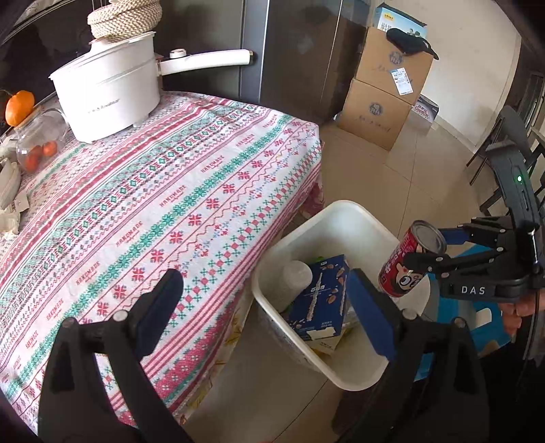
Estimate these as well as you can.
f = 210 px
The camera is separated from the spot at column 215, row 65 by 0.36 m.
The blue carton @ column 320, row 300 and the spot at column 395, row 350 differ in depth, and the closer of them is the spot at column 395, row 350.
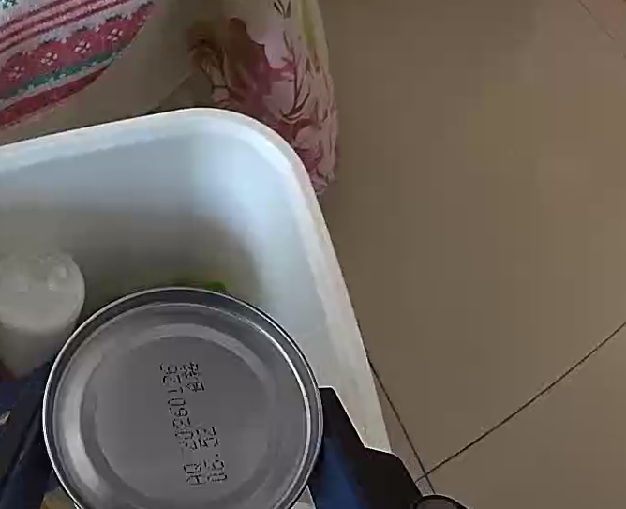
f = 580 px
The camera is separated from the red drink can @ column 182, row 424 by 0.10 m.
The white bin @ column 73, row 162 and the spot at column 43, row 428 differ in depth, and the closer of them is the spot at column 43, row 428.
